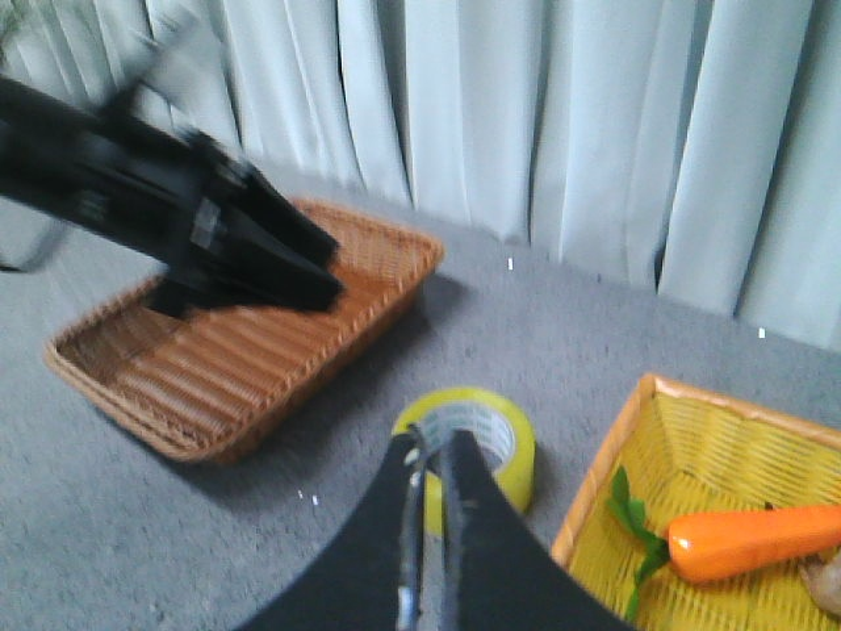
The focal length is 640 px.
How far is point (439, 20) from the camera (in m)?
0.669
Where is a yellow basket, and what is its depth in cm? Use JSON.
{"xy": [699, 450], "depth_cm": 48.6}
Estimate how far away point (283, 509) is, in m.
0.501
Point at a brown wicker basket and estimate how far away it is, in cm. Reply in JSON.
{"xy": [203, 384], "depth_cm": 60.1}
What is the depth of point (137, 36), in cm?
101.7
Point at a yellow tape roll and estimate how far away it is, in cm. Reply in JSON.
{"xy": [503, 433], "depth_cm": 51.0}
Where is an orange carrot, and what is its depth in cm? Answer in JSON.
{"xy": [714, 546], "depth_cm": 40.9}
